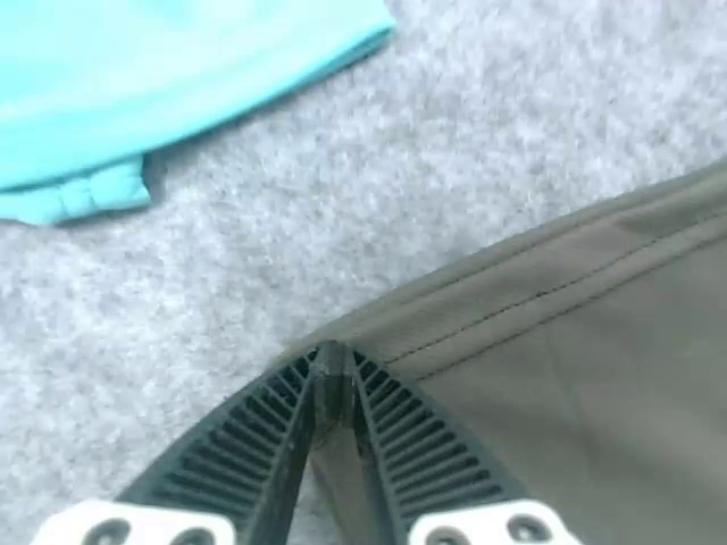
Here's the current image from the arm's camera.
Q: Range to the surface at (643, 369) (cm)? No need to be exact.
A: Estimated at 14 cm.
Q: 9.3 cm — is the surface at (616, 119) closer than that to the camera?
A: no
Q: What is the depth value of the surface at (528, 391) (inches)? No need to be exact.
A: That's 5 in.
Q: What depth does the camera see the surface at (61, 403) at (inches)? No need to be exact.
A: Close to 5 in.
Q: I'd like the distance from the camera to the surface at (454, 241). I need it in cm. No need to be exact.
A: Its depth is about 14 cm.
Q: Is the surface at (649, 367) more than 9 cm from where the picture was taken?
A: yes
